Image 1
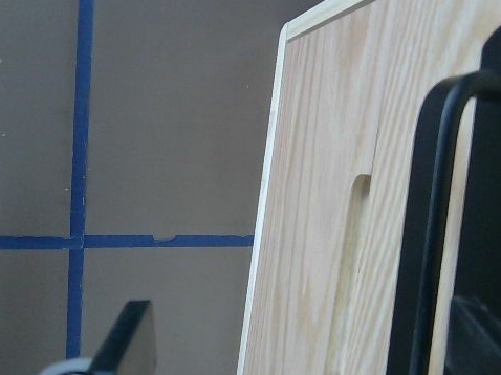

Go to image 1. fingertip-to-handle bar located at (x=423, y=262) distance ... 0.04 metres
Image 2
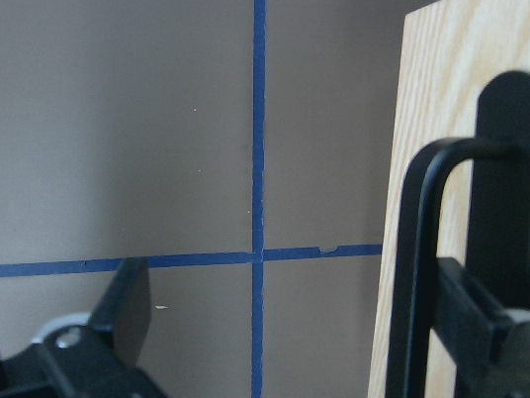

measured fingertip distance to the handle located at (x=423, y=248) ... 0.05 metres
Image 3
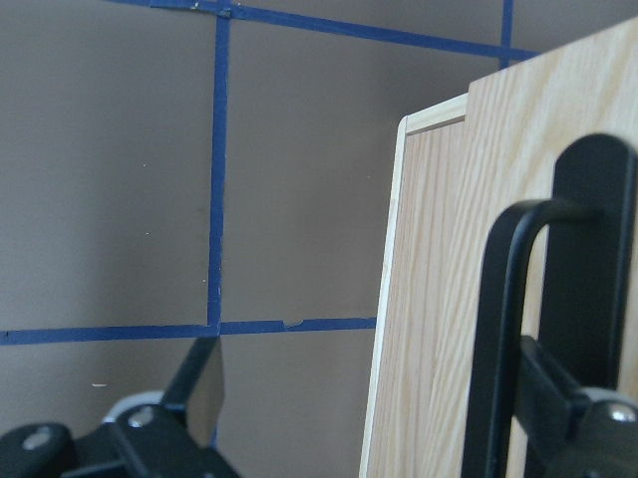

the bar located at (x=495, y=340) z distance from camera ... 0.14 metres
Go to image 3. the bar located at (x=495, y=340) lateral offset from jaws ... 0.04 metres to the right
